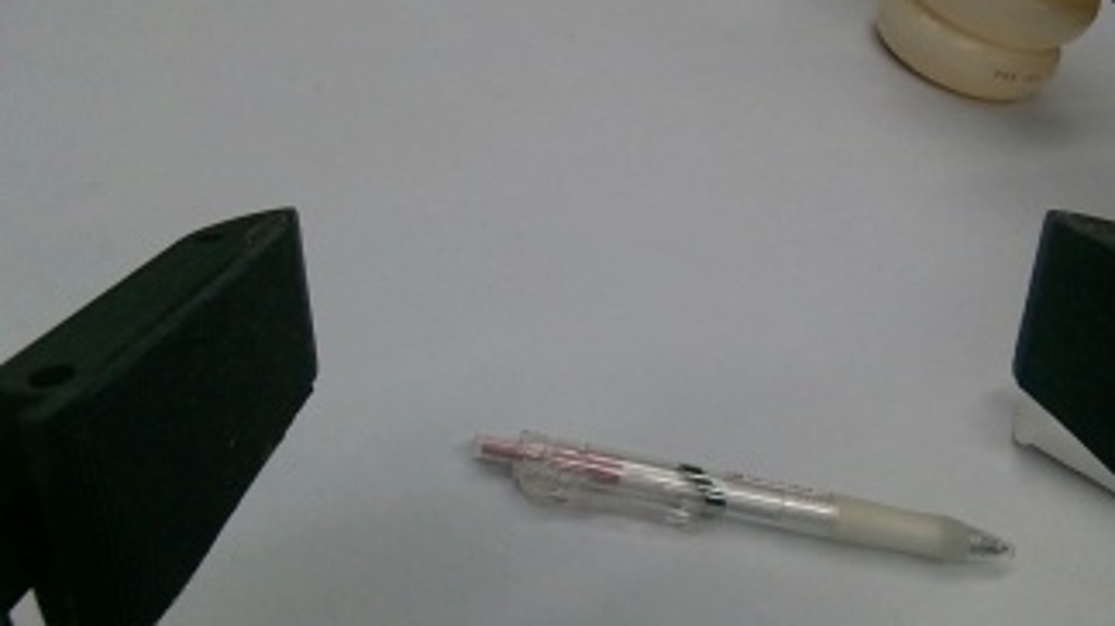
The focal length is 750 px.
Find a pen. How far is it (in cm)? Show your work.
Location: (569, 472)
Opposite edges: (476, 455), (1003, 560)
Size in pixels = √((1003 - 476)² + (560 - 455)²) = 537 px
Physical size ≈ 15.0 cm
Distance from the camera = focal length × physical size / size in pixels = 750 × 15.0 / 537 = 20.9 cm
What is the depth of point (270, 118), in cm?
27.1
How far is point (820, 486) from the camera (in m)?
0.214
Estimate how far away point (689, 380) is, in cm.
23.0
